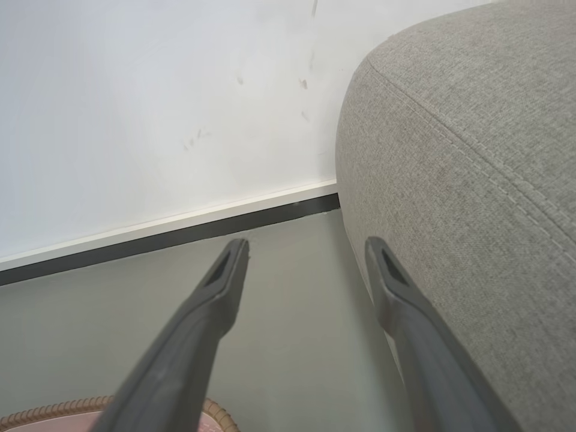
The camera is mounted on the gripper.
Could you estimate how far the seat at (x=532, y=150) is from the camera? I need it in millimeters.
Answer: 112
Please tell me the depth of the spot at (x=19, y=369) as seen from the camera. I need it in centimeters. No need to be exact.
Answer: 47
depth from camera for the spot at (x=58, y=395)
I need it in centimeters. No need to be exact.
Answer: 42
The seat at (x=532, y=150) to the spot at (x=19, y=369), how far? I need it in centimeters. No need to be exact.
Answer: 71
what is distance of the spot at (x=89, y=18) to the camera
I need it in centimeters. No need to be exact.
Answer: 38
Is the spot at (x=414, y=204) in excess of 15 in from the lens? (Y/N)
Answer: N
